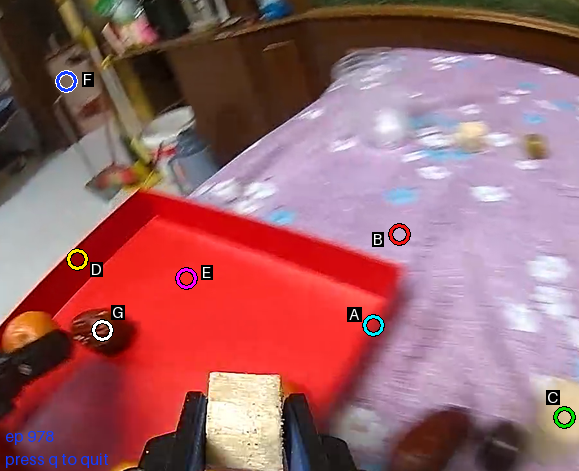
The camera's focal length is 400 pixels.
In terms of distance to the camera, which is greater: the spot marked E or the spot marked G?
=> the spot marked E
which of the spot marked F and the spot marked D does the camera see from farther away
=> the spot marked F
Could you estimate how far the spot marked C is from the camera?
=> ~136 mm
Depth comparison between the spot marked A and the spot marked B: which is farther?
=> the spot marked B
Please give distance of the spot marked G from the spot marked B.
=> ~220 mm
